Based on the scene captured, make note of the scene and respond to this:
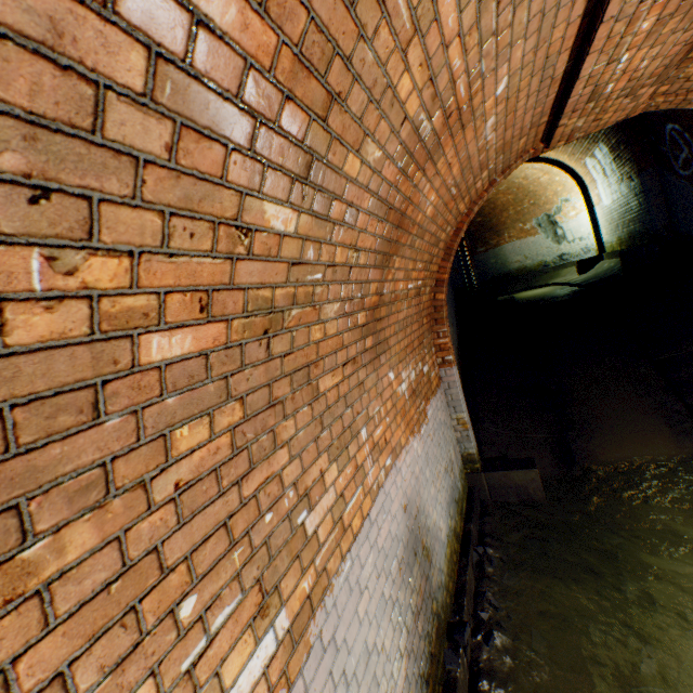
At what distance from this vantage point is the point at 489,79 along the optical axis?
2061 mm

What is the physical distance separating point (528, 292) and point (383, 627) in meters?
14.2

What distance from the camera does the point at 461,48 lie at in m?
1.60

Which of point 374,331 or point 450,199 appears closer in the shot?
point 374,331

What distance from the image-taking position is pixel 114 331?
2.45 feet

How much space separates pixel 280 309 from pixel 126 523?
0.81 metres

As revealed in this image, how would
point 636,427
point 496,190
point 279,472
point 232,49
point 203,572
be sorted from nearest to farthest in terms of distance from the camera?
point 232,49 < point 203,572 < point 279,472 < point 636,427 < point 496,190

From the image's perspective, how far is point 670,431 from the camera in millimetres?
5055

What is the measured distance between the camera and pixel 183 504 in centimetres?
98

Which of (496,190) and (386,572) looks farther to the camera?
(496,190)

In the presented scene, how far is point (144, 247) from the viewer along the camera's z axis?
2.49 feet

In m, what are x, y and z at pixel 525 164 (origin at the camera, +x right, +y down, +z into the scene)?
(6.46, -6.58, 12.50)

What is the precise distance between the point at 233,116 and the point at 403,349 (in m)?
2.68

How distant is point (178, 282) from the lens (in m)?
0.87

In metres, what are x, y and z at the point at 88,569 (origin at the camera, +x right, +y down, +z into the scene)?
(-0.56, 0.48, 0.75)

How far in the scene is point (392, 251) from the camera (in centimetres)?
248

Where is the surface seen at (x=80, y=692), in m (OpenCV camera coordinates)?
(-0.55, 0.72, 0.72)

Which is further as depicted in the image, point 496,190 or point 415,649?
point 496,190

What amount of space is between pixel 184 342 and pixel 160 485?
0.38 m

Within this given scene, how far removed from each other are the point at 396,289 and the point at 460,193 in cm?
144

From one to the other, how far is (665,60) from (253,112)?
3594 mm

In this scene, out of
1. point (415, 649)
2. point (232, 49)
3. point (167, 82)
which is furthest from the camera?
point (415, 649)

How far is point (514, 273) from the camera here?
17.1m
